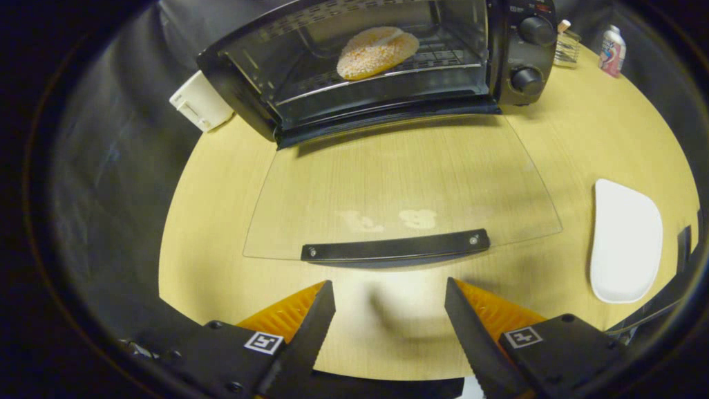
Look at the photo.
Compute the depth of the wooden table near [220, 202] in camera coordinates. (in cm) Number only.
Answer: 30.8
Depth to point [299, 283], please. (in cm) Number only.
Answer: 20.8
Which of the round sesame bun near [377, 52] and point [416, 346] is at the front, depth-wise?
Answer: point [416, 346]
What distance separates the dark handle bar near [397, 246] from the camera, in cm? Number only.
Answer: 15.7
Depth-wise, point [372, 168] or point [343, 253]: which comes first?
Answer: point [343, 253]
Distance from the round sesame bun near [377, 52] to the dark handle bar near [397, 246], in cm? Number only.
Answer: 19.8
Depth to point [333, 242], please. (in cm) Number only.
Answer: 21.5
